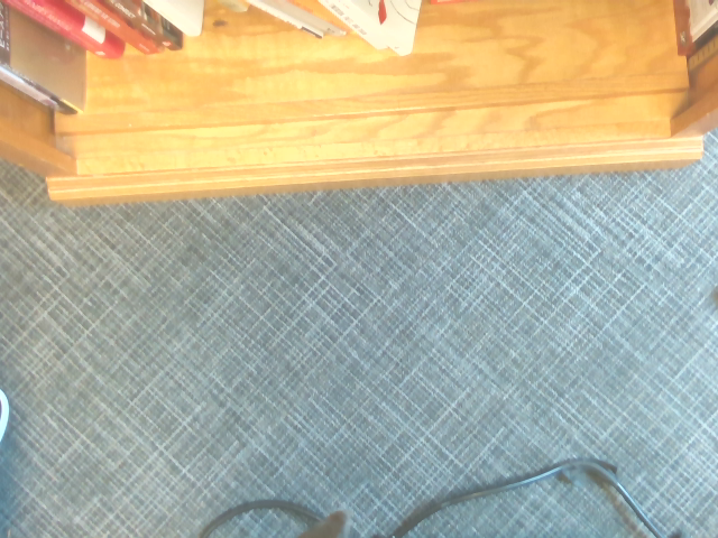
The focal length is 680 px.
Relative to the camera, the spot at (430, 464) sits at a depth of 1.046 m.
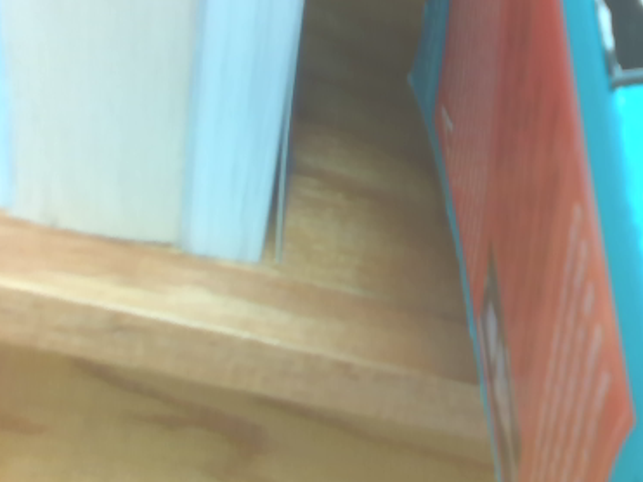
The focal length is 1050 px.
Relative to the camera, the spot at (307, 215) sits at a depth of 0.250 m.
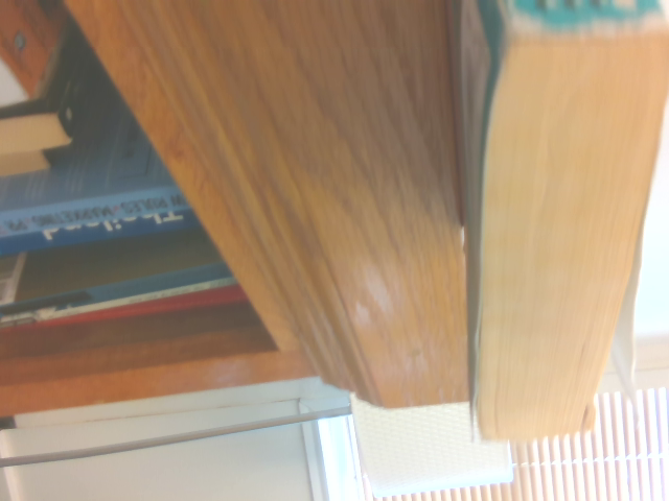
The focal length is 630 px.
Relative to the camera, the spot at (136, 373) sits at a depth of 0.394 m.
